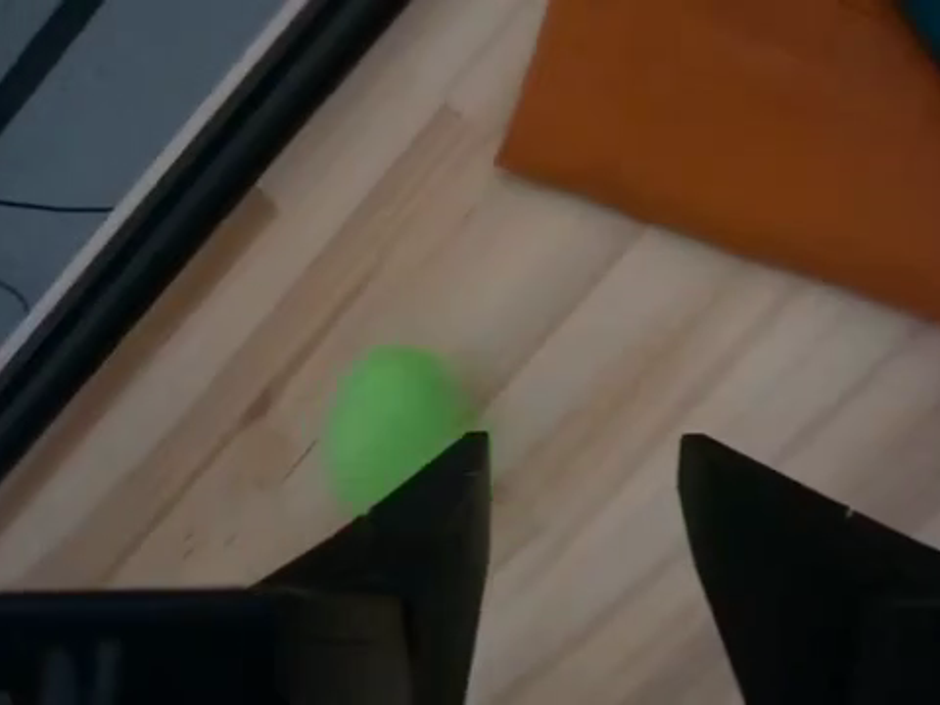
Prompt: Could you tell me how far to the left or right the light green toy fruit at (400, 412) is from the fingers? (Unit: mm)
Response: left 60

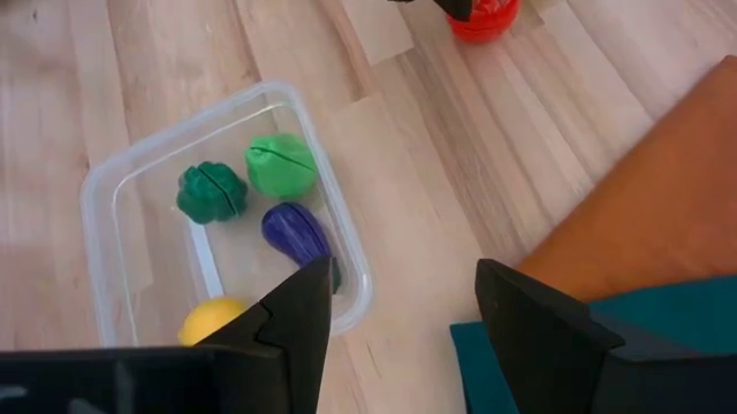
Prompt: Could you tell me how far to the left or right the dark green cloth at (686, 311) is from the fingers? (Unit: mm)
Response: right 173

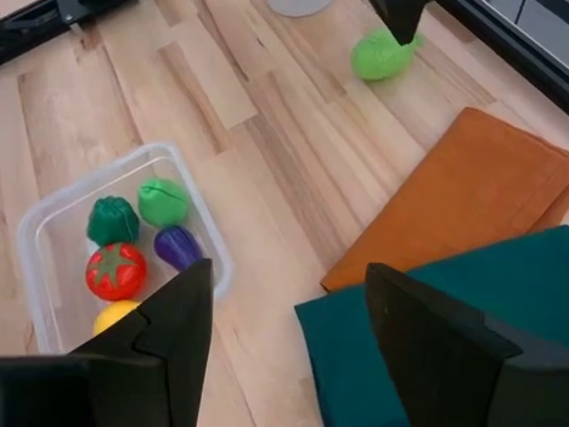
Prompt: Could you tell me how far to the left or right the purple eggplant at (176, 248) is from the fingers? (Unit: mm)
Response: left 76

